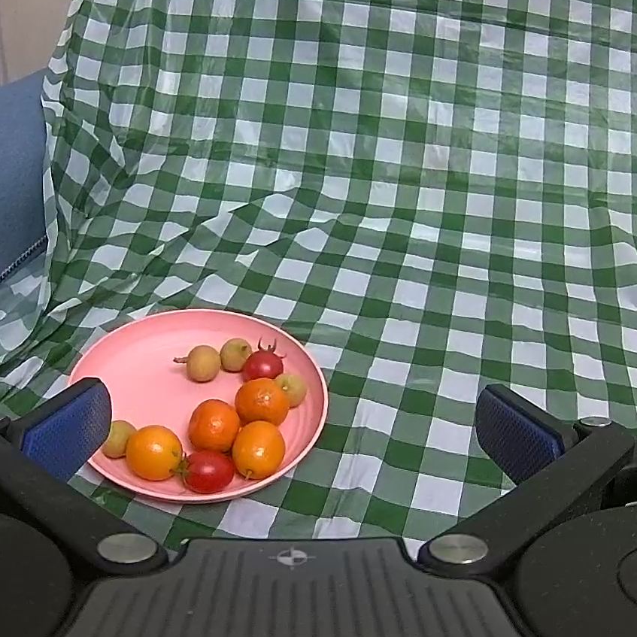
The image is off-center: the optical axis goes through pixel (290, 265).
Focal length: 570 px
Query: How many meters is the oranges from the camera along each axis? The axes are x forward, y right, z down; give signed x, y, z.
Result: (0.370, -0.053, 0.118)
